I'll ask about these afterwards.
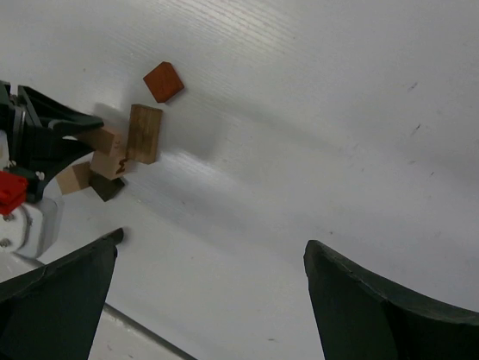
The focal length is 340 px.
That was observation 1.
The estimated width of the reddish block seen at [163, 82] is 1.3 in.
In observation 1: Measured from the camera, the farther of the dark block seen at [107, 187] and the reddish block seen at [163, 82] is the dark block.
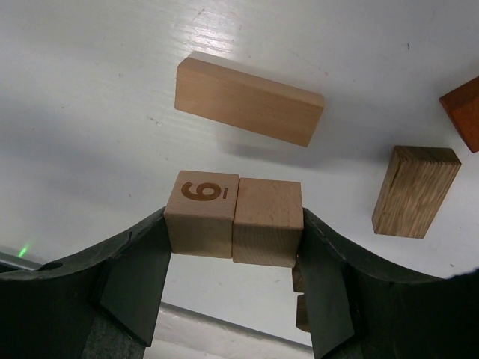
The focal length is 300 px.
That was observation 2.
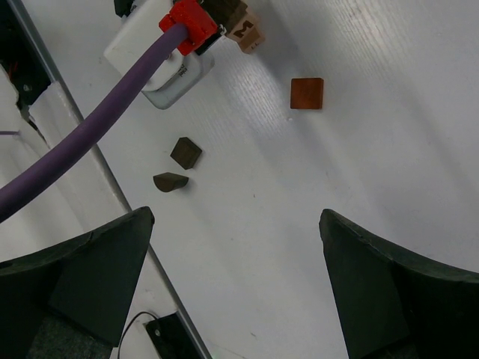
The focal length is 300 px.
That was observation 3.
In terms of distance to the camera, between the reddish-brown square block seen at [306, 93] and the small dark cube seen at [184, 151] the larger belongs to the small dark cube.
